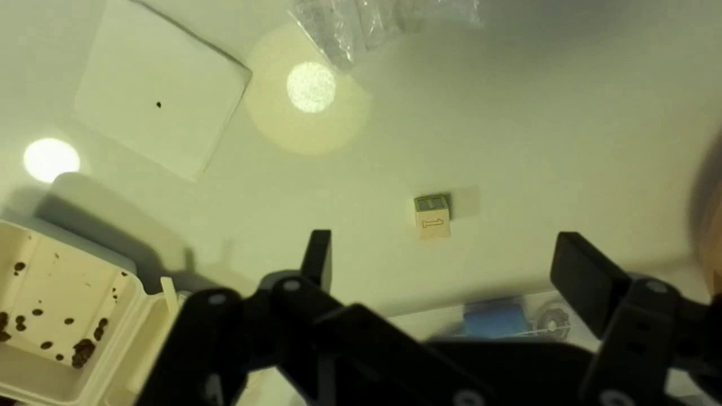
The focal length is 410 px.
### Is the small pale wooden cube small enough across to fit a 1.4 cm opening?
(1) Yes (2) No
2

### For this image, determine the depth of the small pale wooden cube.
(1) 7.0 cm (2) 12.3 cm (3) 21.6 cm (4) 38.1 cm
4

